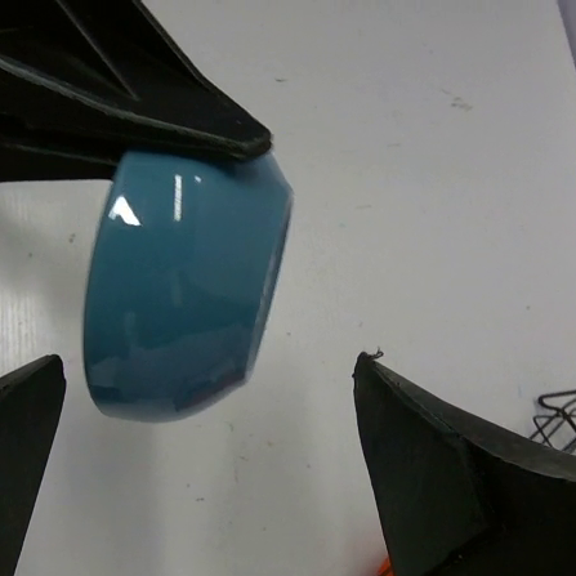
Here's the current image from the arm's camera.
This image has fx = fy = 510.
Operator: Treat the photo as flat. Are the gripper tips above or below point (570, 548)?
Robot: above
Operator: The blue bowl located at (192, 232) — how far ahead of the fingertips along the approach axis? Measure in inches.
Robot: 0.7
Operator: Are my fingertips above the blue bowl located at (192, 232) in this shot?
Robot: no
